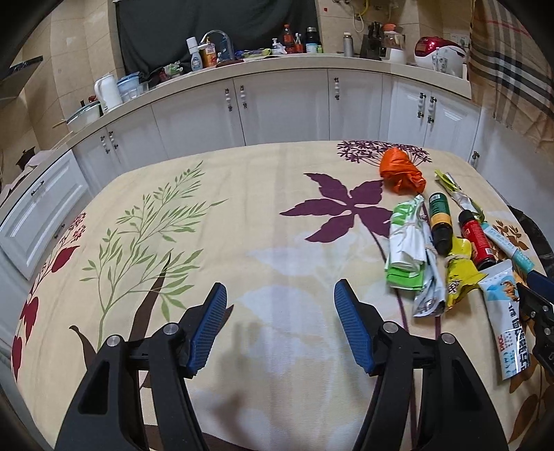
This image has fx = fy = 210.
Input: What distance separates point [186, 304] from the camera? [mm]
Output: 147 mm or so.
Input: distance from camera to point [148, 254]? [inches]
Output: About 7.4 in from the camera.
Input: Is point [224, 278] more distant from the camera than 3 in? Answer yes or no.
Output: Yes.
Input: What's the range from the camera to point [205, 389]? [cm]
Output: It's about 10.1 cm away.
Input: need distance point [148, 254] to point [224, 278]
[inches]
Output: That's roughly 3.8 in.
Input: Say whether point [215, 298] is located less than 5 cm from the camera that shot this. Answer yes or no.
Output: No.
